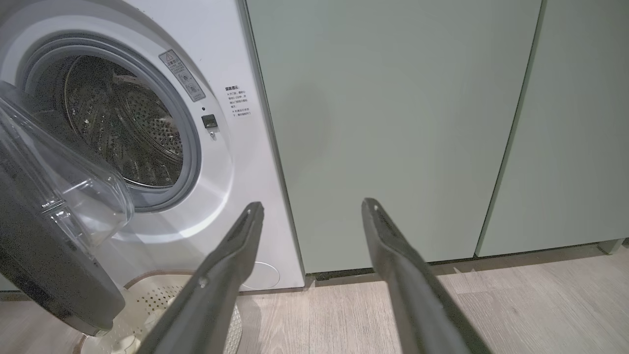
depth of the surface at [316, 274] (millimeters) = 663
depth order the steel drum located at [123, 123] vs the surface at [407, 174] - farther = steel drum located at [123, 123]
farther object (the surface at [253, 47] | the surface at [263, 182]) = surface at [263, 182]
